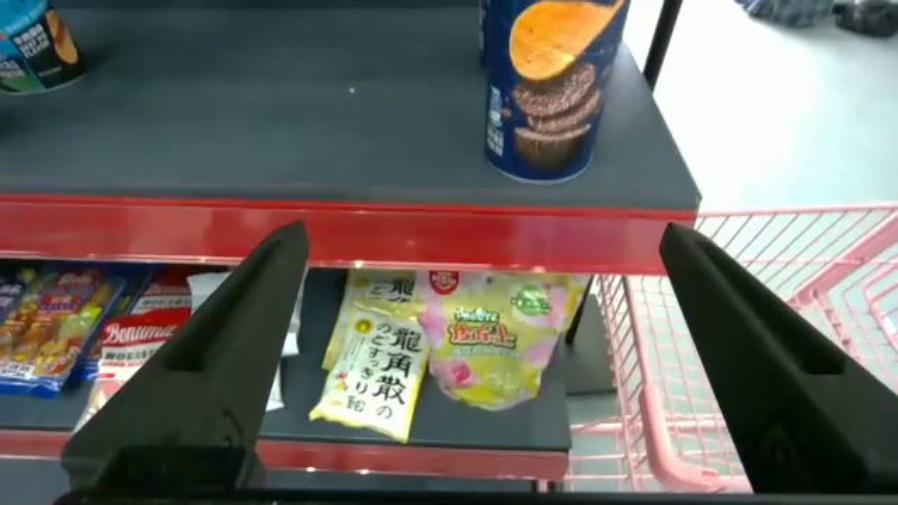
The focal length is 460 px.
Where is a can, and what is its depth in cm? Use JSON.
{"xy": [553, 37], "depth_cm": 20.8}
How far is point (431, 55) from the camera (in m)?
0.399
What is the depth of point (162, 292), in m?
0.722
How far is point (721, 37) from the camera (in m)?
2.513
